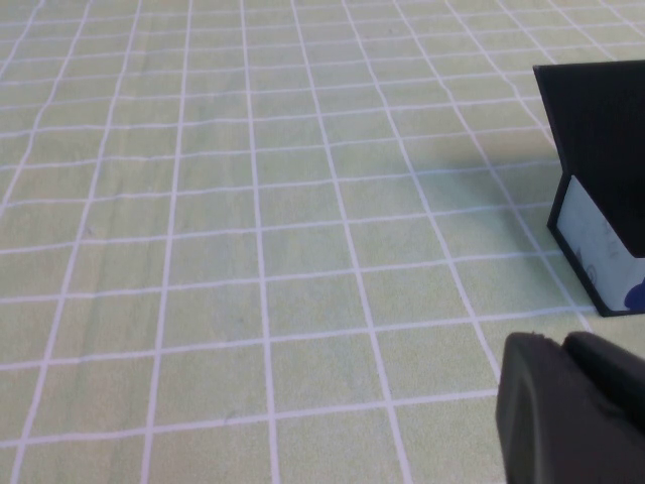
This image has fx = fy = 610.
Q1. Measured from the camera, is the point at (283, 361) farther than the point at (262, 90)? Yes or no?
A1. No.

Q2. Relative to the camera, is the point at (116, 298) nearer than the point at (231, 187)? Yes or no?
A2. Yes.

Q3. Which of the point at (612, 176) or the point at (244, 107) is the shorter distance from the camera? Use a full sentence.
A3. Of the point at (244, 107) and the point at (612, 176), the one nearer the lens is the point at (612, 176).

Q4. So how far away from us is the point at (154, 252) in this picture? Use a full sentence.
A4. The point at (154, 252) lies at roughly 12.5 in from the camera.

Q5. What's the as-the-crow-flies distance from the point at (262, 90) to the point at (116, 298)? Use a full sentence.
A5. The actual distance between the point at (262, 90) and the point at (116, 298) is close to 8.4 in.

